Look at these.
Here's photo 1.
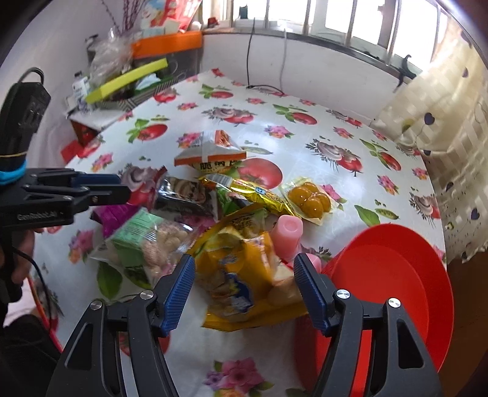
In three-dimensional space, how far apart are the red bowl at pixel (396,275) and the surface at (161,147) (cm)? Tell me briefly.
My estimate is 41.5 cm.

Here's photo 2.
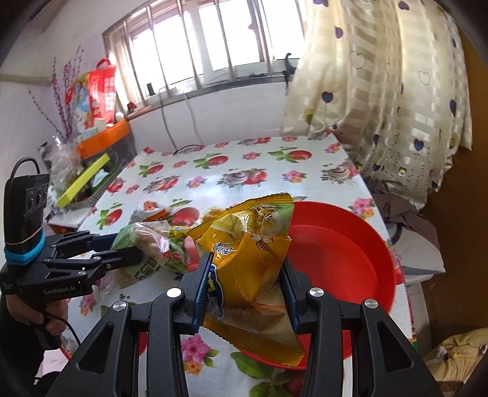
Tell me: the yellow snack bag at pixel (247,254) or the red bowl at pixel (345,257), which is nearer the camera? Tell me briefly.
Going with the yellow snack bag.

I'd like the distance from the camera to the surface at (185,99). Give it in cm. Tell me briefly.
Close to 63.6 cm.

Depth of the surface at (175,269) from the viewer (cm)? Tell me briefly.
Its depth is about 26.1 cm.

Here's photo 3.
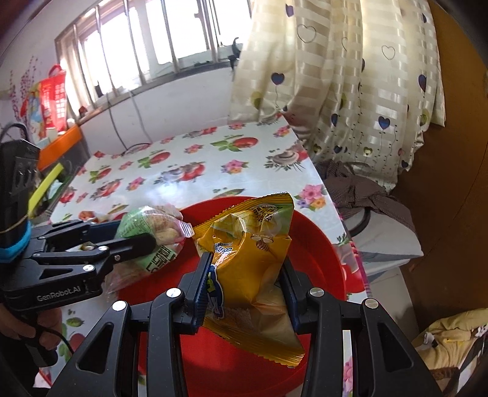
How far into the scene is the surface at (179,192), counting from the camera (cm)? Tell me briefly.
34.4 cm or so.

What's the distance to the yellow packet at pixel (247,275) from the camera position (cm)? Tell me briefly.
Roughly 8.6 cm.

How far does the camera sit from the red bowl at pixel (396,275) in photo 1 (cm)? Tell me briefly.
Looks like 17.0 cm.

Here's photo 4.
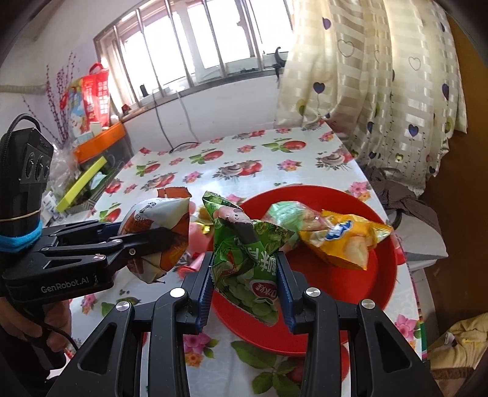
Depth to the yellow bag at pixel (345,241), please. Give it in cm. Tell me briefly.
Maybe 15.5 cm.

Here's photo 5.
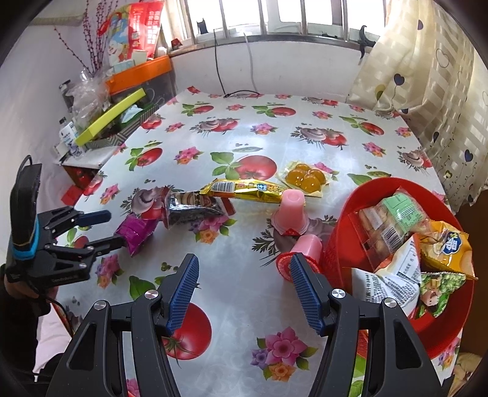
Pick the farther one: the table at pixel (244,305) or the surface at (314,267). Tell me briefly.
The table at pixel (244,305), by depth.

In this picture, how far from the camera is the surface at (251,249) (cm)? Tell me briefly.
21.0 cm.

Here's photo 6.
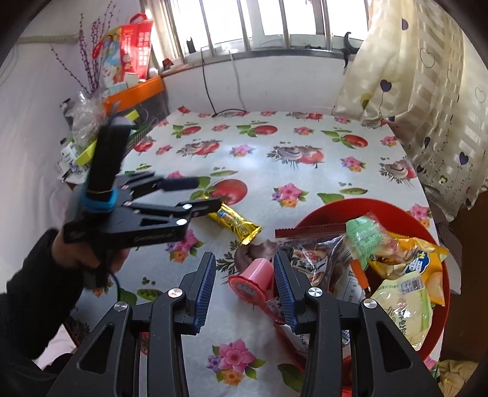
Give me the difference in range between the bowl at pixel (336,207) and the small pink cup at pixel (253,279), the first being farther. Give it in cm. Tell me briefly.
My estimate is 3.1 cm.

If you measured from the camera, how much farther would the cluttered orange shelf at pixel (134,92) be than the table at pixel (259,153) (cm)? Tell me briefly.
Around 12.9 cm, I think.

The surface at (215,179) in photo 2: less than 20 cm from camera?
nope

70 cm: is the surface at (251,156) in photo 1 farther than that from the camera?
nope

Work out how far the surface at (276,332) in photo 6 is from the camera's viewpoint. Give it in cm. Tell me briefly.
16.6 cm.

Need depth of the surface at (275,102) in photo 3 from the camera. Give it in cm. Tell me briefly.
55.2 cm or so.

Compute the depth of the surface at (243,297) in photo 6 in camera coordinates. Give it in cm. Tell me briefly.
About 19.5 cm from the camera.

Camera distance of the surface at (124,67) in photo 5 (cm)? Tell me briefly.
The surface at (124,67) in photo 5 sits about 44.4 cm away.

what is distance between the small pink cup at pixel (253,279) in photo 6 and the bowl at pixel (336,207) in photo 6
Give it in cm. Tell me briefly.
approx 12.6 cm

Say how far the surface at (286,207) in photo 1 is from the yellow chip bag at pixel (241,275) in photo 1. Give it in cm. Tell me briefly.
It comes to 11.6 cm.

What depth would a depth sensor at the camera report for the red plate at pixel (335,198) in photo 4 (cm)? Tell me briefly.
24.0 cm.

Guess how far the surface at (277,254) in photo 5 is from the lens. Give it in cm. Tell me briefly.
The depth is 20.1 cm.

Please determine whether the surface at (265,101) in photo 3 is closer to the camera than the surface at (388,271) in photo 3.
yep

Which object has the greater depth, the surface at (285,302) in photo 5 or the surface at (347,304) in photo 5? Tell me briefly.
Looks like the surface at (285,302) in photo 5.

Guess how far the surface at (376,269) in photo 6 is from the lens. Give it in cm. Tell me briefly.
14.7 cm or so.

